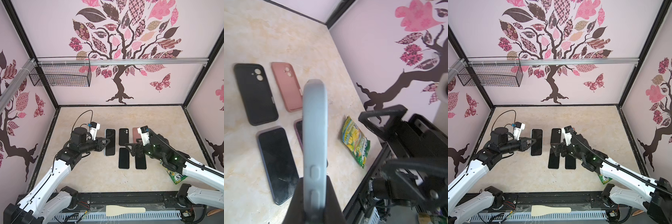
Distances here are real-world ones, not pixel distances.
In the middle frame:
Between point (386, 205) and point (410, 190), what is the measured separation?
0.455 metres

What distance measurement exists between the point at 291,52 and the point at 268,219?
0.451m

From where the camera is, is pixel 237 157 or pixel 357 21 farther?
pixel 357 21

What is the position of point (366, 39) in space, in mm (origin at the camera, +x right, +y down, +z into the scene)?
(153, -358, 744)

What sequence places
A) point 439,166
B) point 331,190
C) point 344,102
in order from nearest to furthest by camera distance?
1. point 331,190
2. point 439,166
3. point 344,102

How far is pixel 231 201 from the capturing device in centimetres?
20.9

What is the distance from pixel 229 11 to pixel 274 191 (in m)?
0.448

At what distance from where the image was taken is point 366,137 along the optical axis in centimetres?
66.1

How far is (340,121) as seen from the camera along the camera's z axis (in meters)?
0.544

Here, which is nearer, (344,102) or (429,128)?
(429,128)

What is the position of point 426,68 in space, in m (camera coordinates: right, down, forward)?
(0.380, -0.179, 0.656)

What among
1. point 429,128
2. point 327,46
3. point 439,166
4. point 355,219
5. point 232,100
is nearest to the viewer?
point 439,166

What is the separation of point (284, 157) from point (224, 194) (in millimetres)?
127

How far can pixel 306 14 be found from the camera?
0.661 m

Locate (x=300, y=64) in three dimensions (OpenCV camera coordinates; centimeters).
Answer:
(-13.0, -16.1, 47.2)

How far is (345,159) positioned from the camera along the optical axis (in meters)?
0.485

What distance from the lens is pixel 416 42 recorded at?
65.2 cm

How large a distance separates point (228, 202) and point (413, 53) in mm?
795

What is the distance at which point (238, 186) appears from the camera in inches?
8.77

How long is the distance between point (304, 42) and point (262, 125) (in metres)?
0.391

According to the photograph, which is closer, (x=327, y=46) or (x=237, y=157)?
(x=237, y=157)

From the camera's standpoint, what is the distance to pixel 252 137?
0.267 m

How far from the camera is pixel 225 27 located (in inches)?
11.61
